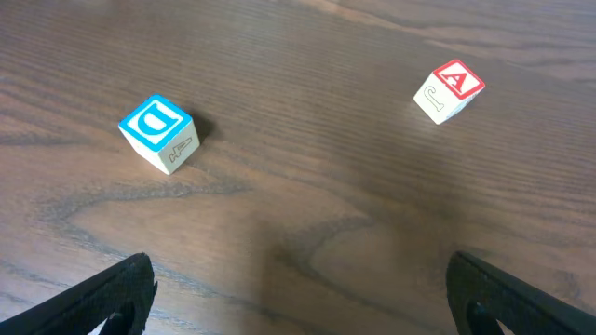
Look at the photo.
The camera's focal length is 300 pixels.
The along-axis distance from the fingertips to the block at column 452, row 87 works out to 14cm.
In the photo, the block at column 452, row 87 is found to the right of the gripper.
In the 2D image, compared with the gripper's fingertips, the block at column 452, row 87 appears higher.
